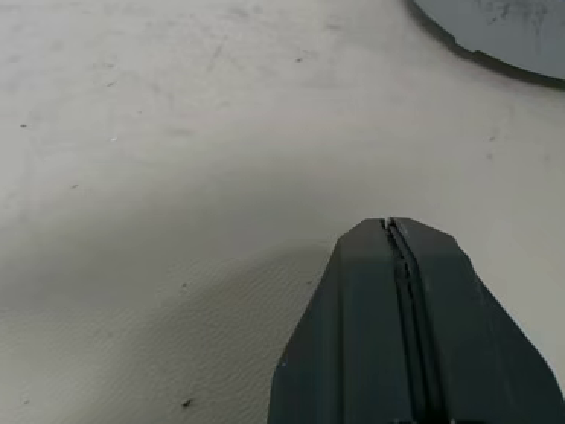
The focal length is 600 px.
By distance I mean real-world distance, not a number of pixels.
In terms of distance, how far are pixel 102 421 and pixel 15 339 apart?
21 mm

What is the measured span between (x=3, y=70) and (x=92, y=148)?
34 millimetres

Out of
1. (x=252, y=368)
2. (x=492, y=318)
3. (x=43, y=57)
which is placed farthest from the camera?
(x=43, y=57)

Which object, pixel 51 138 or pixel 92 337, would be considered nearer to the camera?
pixel 92 337

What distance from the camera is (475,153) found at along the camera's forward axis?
126mm

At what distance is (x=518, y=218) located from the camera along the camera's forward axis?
115 millimetres

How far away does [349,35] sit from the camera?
0.150 meters

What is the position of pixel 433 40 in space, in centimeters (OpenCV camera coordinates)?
(3.9, -4.4, 15.0)

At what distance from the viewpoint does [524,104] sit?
13.5 centimetres

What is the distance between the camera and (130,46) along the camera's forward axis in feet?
0.477

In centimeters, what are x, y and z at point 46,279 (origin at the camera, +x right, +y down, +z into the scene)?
(-4.0, 1.1, 10.7)

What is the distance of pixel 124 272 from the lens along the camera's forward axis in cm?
10.8

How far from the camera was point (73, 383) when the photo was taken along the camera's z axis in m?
0.097

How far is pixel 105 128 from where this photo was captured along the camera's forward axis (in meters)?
0.129

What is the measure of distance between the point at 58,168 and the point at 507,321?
0.090 meters

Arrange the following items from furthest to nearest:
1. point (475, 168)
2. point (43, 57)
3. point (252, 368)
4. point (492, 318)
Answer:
point (43, 57) → point (475, 168) → point (252, 368) → point (492, 318)

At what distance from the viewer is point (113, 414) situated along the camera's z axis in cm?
9.4

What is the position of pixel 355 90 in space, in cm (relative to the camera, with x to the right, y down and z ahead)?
(1.7, -2.8, 13.7)

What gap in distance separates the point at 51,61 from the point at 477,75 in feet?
0.329

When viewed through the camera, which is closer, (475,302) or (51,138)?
(475,302)

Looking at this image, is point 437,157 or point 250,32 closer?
point 437,157

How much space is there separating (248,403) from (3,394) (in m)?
0.037

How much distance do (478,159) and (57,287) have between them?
8.5 centimetres
